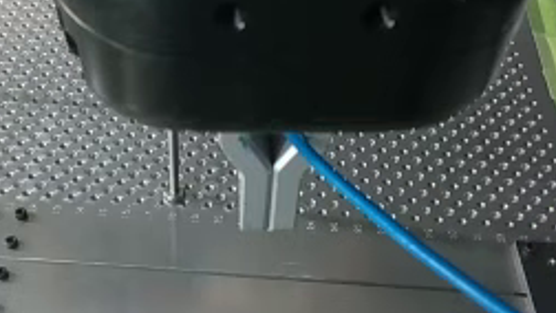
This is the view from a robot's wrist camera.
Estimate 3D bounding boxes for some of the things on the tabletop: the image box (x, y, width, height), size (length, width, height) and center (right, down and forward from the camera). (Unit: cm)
1. thin metal post: [165, 130, 18, 75]; [3.0, 1.3, 5.4]; [-8.8, 1.3, 57.3] cm

